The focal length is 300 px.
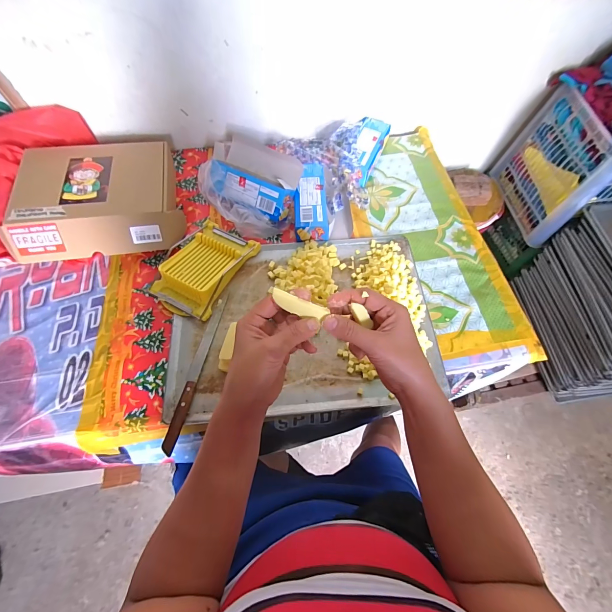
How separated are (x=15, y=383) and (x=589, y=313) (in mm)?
1114

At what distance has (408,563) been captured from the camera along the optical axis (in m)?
0.302

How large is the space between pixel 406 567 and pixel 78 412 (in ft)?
1.609

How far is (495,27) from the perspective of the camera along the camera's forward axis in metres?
0.614

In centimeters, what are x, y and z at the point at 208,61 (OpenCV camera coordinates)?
(-18.9, -47.5, 59.1)

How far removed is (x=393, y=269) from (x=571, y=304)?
0.489 m

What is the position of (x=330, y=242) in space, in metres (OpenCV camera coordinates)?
(0.049, -0.129, 0.618)

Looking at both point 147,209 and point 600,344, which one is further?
point 600,344

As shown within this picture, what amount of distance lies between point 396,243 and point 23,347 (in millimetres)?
697

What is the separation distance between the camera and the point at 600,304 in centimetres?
66.0

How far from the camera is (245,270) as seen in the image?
594 millimetres

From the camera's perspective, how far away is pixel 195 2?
514 millimetres

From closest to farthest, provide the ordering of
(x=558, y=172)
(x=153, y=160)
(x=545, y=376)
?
(x=153, y=160) → (x=558, y=172) → (x=545, y=376)

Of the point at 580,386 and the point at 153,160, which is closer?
the point at 153,160

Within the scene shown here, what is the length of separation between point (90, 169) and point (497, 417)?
4.914 feet

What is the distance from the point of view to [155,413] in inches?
18.58

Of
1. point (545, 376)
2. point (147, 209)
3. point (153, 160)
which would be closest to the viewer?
point (147, 209)

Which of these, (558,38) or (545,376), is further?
(545,376)

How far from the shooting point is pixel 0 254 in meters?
0.566

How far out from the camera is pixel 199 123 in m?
0.697

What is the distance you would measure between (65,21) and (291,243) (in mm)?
528

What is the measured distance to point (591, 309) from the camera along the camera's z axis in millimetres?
675

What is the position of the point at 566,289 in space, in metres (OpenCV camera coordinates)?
(0.621, -0.039, 0.726)
